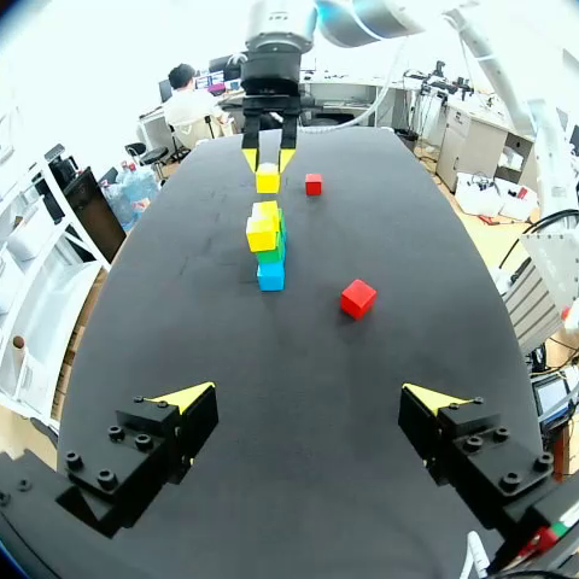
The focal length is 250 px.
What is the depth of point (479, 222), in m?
1.607
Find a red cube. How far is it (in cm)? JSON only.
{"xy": [358, 296], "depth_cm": 29.3}
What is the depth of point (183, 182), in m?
0.556
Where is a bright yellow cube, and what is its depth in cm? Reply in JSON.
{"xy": [264, 210], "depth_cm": 30.0}
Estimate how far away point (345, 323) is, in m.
0.303
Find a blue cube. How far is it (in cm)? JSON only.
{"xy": [269, 272], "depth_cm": 31.8}
